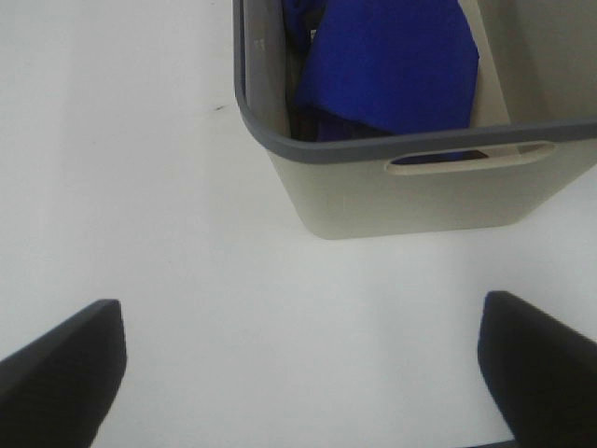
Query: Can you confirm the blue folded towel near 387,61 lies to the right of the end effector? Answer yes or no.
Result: yes
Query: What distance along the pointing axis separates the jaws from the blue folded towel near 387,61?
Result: 33.5 centimetres
